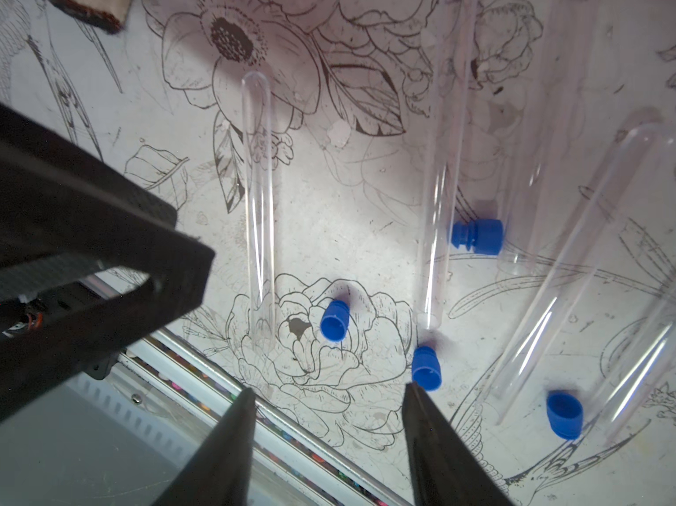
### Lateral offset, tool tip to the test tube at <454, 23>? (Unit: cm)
5 right

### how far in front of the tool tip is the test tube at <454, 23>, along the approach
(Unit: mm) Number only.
82

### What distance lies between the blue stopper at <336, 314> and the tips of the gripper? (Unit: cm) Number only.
7

